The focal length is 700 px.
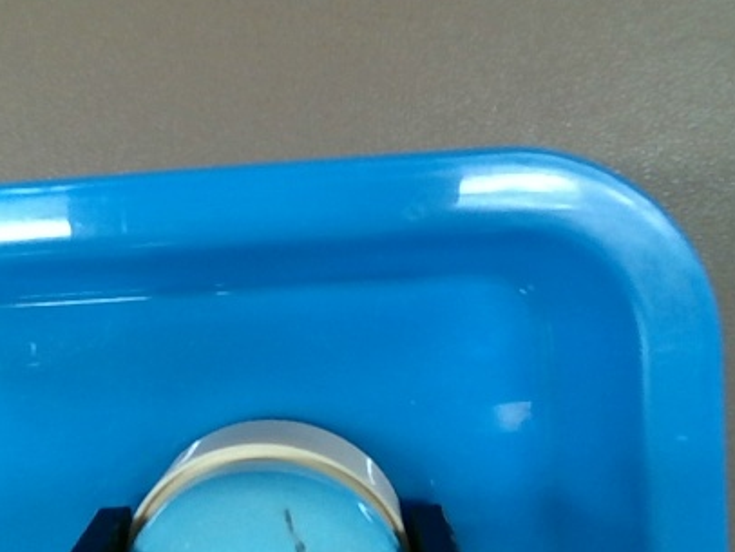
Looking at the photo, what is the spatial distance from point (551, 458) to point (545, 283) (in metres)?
0.04

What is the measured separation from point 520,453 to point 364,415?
0.04 metres

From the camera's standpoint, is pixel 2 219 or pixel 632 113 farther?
pixel 632 113

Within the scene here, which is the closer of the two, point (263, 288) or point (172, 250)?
point (172, 250)

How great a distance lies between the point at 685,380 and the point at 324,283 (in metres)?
0.07

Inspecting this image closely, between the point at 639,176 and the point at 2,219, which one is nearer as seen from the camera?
the point at 2,219

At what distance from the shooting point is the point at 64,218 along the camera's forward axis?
12.2 cm

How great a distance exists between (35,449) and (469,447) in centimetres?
9.9

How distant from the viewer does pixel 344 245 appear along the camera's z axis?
0.13 m

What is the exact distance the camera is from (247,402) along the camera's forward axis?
15.5 centimetres

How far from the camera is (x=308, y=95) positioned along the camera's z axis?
0.15 metres

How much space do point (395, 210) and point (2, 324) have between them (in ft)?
0.31

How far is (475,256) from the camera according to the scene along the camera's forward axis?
0.14 m

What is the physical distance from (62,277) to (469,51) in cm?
9.9

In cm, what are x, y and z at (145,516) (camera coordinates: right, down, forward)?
(-4.3, 4.7, 13.4)

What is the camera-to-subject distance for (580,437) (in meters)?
0.14

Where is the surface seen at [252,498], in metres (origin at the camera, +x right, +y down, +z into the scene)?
(-0.021, 0.040, 0.125)

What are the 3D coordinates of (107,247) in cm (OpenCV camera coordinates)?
(-4.7, -0.5, 12.4)

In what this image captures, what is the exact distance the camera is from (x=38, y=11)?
6.05 inches

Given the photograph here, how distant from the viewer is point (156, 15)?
0.505 ft

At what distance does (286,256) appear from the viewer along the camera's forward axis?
13.4cm
